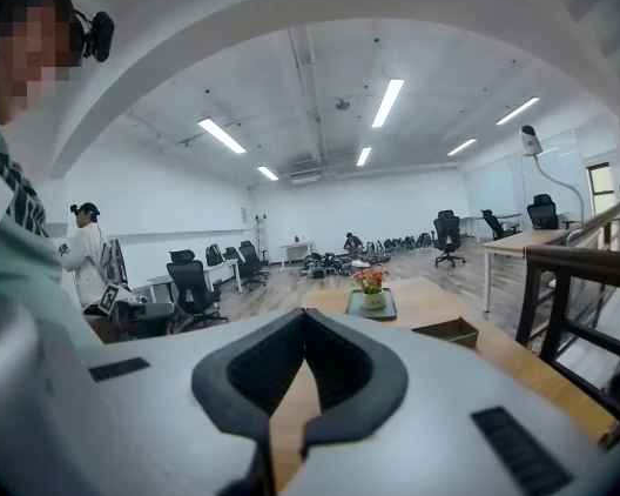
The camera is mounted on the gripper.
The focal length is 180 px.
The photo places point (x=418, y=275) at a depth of 10.1 feet.
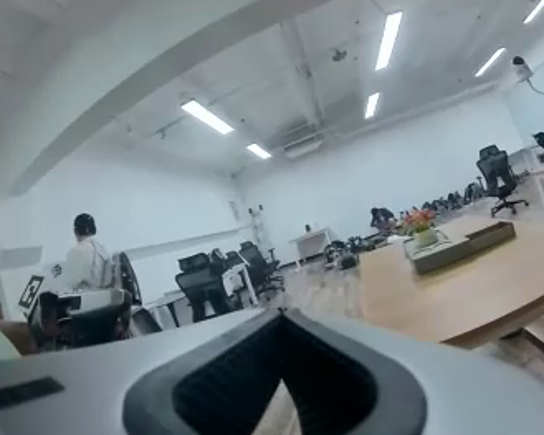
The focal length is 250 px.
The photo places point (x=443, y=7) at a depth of 9.2 feet.
